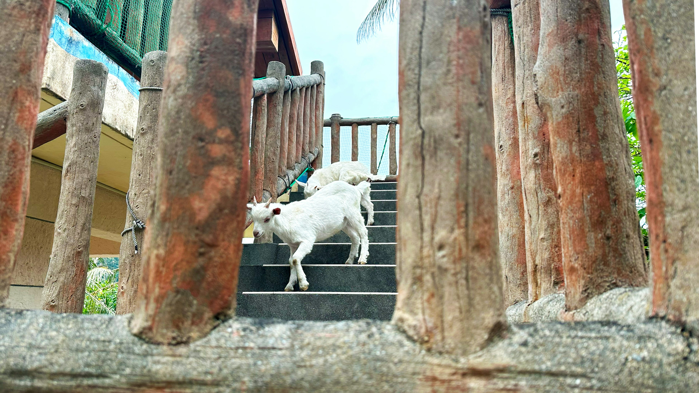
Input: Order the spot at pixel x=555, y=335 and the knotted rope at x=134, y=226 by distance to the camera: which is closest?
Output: The closer one is the spot at pixel x=555, y=335.
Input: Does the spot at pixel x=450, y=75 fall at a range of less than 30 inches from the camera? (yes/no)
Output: no
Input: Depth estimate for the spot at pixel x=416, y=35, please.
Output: I'd estimate 174.4 centimetres.
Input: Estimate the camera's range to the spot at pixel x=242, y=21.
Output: The spot at pixel x=242, y=21 sits about 179.6 centimetres away.
